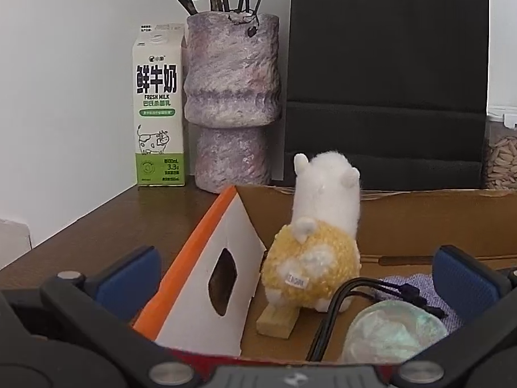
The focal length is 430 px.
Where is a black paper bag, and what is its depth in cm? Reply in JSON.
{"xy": [387, 43], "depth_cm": 50.3}
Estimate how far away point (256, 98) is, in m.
0.538
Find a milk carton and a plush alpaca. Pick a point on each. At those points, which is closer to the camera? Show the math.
Milk carton: pixel (159, 43), depth ≈ 56.0 cm
Plush alpaca: pixel (315, 255), depth ≈ 23.4 cm
Compare the depths: 23.4 < 56.0
Closer to the camera: plush alpaca
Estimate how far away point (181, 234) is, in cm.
43.5
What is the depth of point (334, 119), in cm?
52.4
